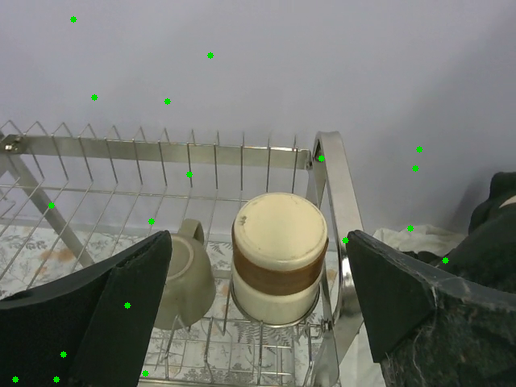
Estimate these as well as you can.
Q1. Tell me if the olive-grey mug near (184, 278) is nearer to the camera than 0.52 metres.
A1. yes

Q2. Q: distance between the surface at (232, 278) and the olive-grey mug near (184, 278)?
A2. about 0.041 metres

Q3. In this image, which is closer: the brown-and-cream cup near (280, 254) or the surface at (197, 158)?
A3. the brown-and-cream cup near (280, 254)

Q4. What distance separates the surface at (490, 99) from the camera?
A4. about 0.471 metres

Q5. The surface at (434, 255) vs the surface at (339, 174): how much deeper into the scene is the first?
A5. about 0.350 metres

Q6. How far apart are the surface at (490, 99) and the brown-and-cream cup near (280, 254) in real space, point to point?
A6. about 0.467 metres

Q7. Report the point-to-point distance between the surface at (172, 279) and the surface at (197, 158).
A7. about 0.163 metres

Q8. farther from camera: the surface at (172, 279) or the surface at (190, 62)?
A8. the surface at (190, 62)

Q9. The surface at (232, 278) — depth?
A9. about 0.250 metres

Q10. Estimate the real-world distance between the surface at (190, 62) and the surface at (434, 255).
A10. about 0.565 metres

